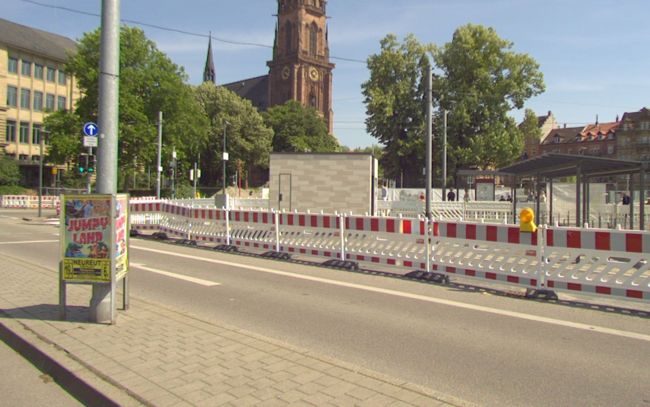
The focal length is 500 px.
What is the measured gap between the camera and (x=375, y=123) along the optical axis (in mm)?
55764

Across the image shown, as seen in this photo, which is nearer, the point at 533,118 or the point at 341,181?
the point at 341,181

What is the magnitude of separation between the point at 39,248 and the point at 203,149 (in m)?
53.8

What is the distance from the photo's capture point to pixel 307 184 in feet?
58.9

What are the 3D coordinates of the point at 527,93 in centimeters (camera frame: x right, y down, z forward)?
(2280, -1197, 5404)

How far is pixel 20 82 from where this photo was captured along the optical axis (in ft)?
226

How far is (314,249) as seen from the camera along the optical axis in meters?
13.7

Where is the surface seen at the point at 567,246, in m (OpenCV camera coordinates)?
(3.58, 0.61, 7.11)

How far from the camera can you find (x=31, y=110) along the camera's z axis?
70486mm

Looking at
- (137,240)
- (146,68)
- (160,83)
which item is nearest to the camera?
(137,240)

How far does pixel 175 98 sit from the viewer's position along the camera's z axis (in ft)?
203

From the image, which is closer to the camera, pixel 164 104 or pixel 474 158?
pixel 474 158

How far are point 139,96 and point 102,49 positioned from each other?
65.2 meters

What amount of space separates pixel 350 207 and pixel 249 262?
6.74 meters

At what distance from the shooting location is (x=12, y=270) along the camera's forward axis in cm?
877

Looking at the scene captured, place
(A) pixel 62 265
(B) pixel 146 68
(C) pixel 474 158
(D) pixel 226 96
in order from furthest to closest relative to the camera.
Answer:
(D) pixel 226 96 → (B) pixel 146 68 → (C) pixel 474 158 → (A) pixel 62 265

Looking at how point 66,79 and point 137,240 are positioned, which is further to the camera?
point 66,79

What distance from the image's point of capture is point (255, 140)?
2759 inches

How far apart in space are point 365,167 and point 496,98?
132 feet

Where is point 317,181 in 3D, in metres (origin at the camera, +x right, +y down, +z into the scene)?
(-0.23, -0.76, 17.87)

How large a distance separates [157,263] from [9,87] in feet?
229

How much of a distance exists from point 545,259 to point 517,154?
4493cm

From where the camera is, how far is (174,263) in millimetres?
11064
